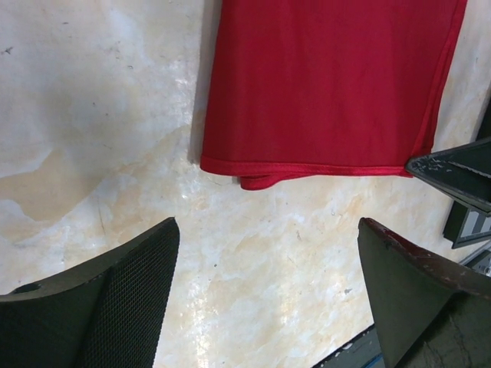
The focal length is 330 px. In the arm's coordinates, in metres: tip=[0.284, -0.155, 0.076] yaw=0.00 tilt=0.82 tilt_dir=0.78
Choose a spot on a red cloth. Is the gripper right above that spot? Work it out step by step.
Red cloth: pixel (329, 74)
Spot straight below the gripper: (204, 189)
Error right in the picture ≈ 0.096 m
Error up in the picture ≈ 0.065 m
Picture right, in the arm's axes = (cos(yaw), sin(yaw)) = (cos(0.00), sin(0.00)) = (1.000, 0.000)
Picture up, in the arm's axes = (-sin(yaw), cos(yaw)) = (0.000, 1.000)
Move = error right * picture right + error up * picture up = 0.096 * (1.000, 0.000) + 0.065 * (0.000, 1.000) = (0.096, 0.065) m
New position = tip + move = (0.284, -0.155) + (0.096, 0.065) = (0.380, -0.090) m
Length of the move = sqrt(0.096^2 + 0.065^2) = 0.116 m
Lined up (within 0.02 m)? 0.116 >= 0.02, so no
